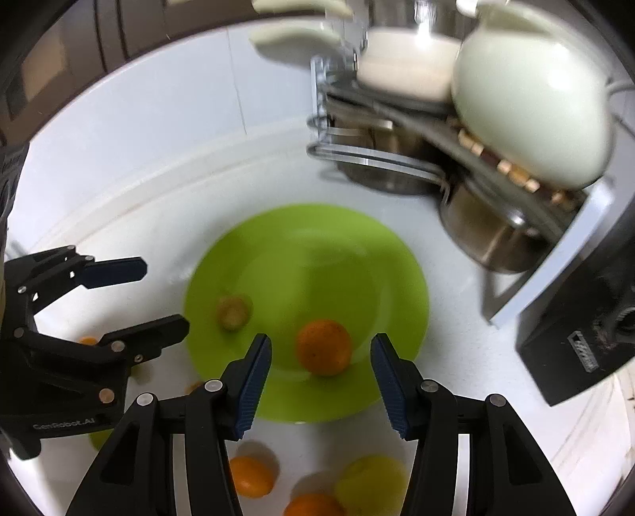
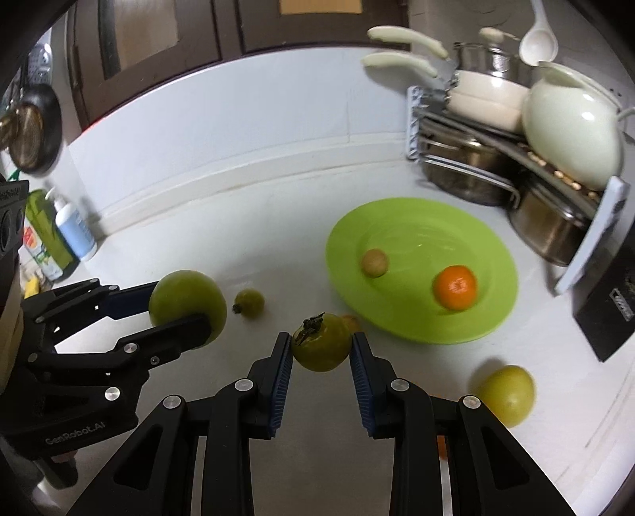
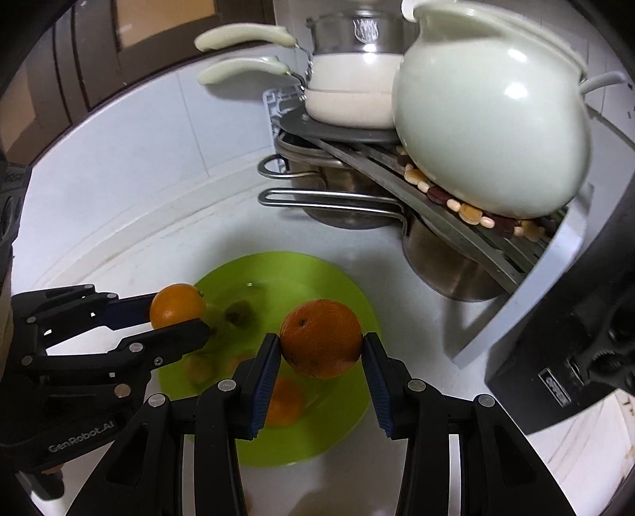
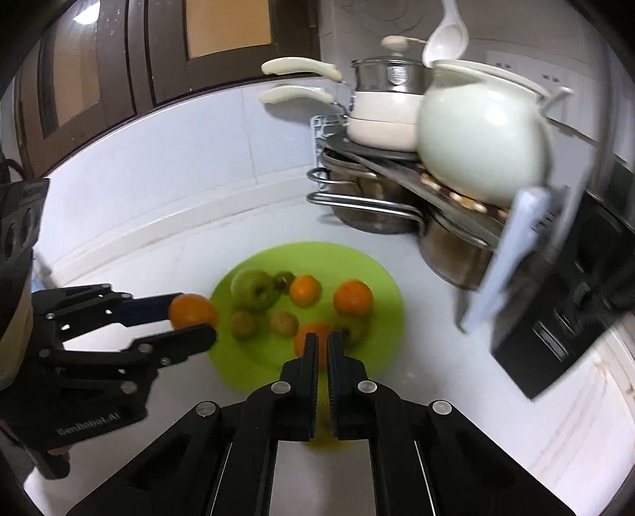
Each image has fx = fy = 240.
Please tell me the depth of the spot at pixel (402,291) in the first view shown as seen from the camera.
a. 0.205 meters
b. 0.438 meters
a. 0.205 meters
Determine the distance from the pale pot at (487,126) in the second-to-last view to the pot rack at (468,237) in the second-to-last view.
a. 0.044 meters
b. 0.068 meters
b. 0.068 meters
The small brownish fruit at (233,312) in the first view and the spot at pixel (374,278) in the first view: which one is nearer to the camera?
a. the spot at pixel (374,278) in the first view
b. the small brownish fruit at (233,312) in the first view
b. the small brownish fruit at (233,312) in the first view
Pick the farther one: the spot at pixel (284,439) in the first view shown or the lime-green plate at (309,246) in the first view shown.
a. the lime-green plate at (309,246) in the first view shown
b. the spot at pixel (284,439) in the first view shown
a. the lime-green plate at (309,246) in the first view shown
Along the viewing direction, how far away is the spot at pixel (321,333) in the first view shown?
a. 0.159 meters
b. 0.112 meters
a. 0.159 meters
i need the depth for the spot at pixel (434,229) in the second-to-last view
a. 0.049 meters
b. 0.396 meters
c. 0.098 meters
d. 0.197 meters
d. 0.197 meters
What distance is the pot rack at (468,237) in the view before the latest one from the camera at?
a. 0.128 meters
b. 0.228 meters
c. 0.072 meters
a. 0.128 meters
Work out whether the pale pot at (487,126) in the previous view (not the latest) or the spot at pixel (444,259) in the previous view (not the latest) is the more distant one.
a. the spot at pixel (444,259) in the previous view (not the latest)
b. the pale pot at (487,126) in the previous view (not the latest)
a. the spot at pixel (444,259) in the previous view (not the latest)
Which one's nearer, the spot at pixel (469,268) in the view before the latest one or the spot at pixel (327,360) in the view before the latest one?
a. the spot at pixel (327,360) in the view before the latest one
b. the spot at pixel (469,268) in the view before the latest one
a. the spot at pixel (327,360) in the view before the latest one
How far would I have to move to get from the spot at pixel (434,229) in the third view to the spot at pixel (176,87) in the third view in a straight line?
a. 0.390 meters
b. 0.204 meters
a. 0.390 meters
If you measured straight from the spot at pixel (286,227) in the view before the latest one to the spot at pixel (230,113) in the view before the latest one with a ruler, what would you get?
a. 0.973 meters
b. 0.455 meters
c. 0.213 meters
c. 0.213 meters
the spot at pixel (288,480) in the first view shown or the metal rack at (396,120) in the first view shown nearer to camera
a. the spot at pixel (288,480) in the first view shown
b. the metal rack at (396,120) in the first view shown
a. the spot at pixel (288,480) in the first view shown
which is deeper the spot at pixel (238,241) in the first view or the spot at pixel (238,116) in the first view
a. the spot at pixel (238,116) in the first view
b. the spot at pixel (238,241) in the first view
a. the spot at pixel (238,116) in the first view
